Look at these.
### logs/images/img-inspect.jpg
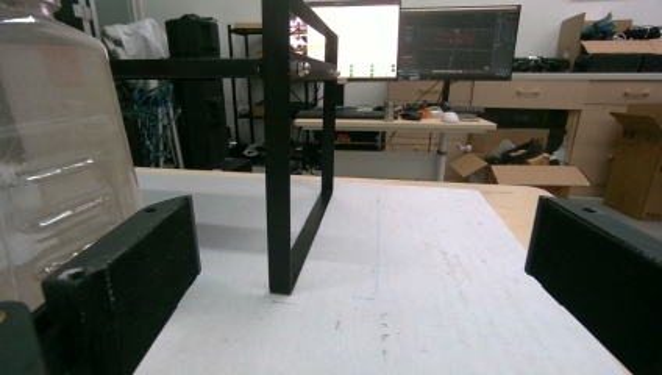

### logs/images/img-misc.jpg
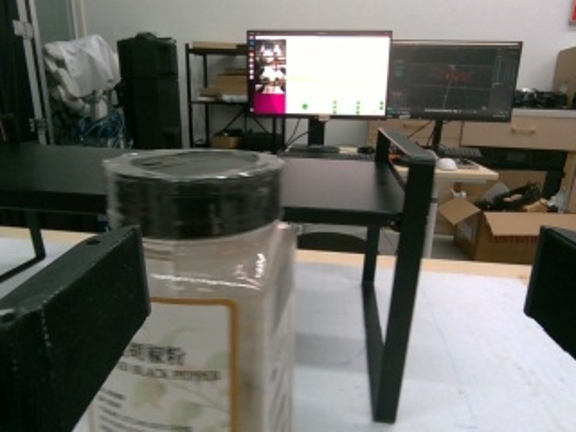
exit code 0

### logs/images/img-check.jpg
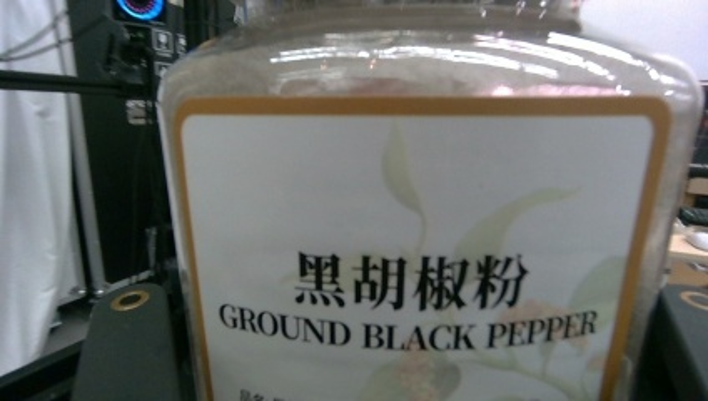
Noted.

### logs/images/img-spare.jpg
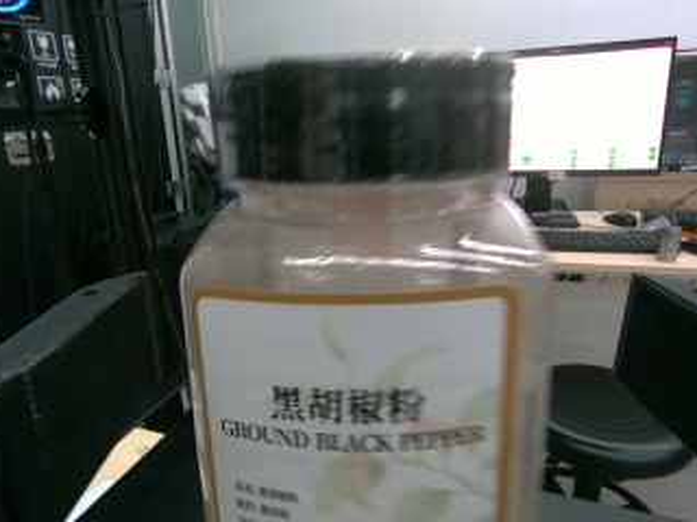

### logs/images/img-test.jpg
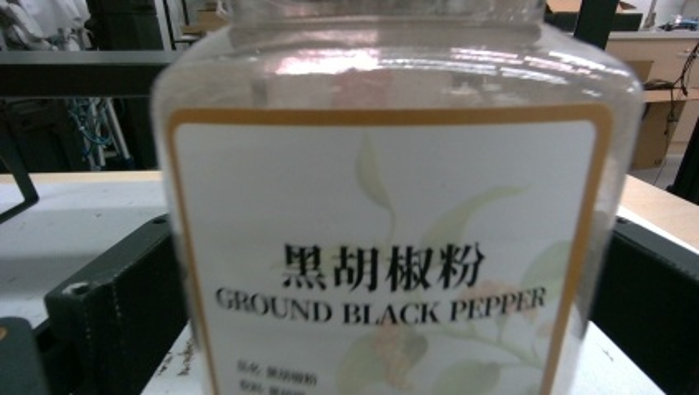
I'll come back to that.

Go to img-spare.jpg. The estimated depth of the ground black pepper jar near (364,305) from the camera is 0.08 m.
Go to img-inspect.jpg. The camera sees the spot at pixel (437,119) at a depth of 1.43 m.
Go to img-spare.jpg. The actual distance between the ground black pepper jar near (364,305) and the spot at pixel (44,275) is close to 1.97 m.
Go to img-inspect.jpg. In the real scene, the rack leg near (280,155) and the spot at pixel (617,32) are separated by 3.26 m, point to point.
